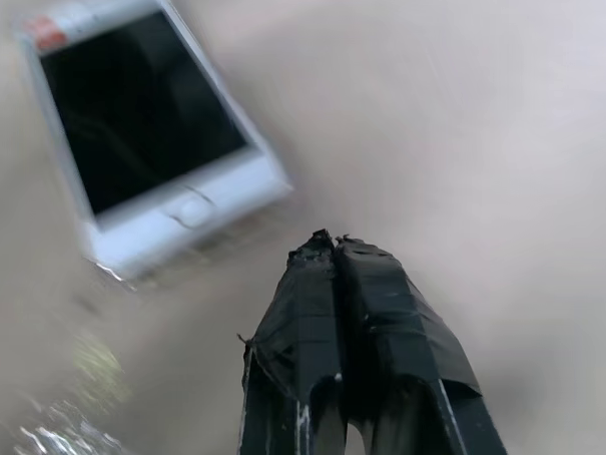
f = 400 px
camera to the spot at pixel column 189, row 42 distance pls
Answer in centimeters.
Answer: The depth is 14.8 centimeters.
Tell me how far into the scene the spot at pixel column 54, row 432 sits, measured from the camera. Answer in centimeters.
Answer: It's 9.9 centimeters away.
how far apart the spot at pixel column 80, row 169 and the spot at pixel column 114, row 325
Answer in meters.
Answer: About 0.050 meters.
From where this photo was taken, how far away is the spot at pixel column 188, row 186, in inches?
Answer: About 4.6 inches.
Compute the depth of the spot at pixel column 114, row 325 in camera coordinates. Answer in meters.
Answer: Looks like 0.108 meters.
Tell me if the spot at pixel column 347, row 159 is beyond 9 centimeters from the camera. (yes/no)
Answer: yes
